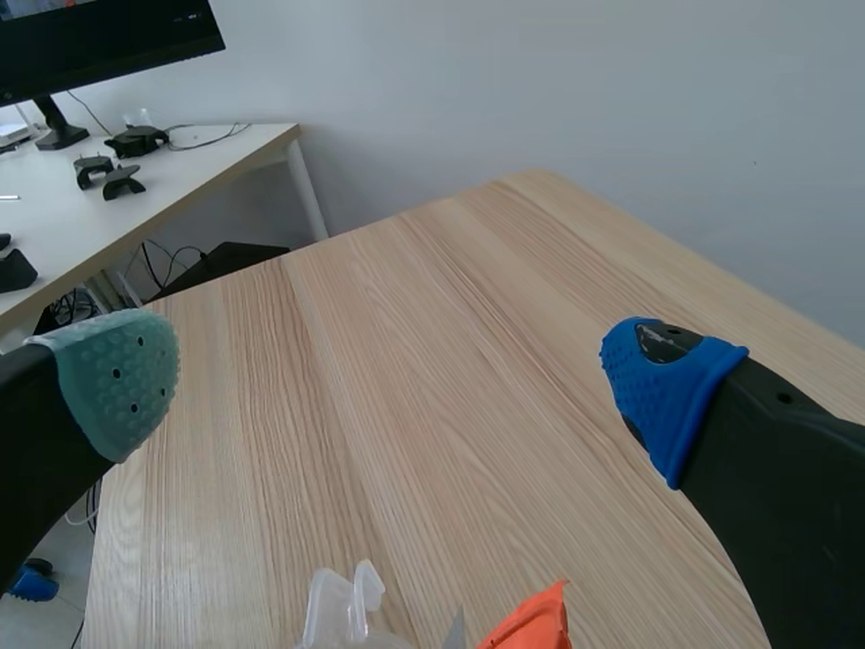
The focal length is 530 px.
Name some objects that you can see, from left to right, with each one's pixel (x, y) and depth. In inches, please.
- black computer monitor: [47, 47]; 39.2 in
- white desk: [68, 233]; 37.5 in
- black plastic bracket: [84, 168]; 44.0 in
- black plastic bracket: [118, 181]; 40.9 in
- clear plastic container: [133, 118]; 56.4 in

